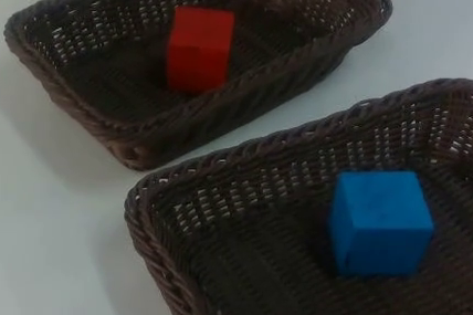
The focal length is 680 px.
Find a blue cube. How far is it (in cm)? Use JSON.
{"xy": [381, 226], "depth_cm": 42.2}
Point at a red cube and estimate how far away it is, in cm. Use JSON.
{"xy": [200, 35], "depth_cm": 54.8}
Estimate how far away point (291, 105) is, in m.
0.593
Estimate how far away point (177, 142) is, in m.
0.524
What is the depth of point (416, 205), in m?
0.432
